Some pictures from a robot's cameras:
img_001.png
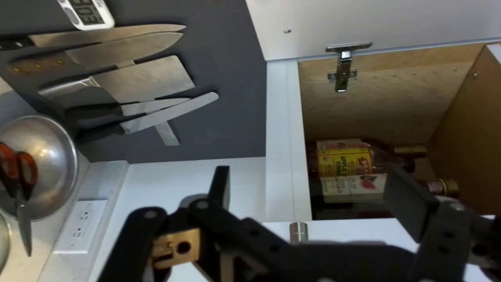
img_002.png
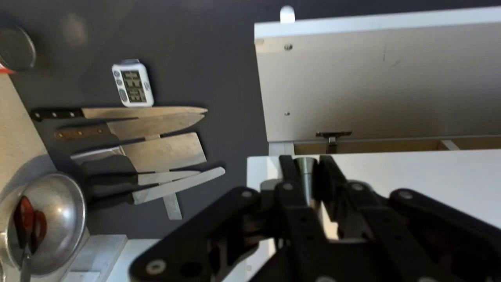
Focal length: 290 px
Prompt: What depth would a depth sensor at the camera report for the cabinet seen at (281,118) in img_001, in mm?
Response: 398

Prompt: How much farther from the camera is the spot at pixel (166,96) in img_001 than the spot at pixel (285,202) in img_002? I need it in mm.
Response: 458

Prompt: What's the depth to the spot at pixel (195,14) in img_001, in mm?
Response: 428

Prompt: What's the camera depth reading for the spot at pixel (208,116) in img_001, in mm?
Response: 615

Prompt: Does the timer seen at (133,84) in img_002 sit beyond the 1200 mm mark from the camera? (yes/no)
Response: No.

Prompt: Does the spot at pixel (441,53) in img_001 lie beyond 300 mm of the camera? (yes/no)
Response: Yes.

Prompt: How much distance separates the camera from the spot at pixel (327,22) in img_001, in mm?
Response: 346

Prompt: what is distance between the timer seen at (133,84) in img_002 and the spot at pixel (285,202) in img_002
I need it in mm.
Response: 495

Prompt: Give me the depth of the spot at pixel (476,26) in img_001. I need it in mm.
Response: 390

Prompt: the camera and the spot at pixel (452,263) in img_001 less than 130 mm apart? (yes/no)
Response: Yes.

